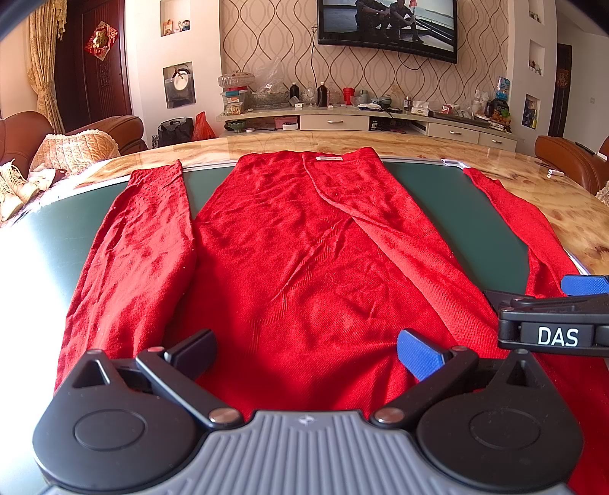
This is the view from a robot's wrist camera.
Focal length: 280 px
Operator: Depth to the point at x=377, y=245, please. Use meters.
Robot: 0.226m
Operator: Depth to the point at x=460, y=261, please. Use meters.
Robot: 0.212m
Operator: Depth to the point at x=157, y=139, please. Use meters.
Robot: 1.754m
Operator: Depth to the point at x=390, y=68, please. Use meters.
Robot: 1.761m
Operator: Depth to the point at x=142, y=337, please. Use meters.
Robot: 0.130m
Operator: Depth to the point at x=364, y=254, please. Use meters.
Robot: 0.216m
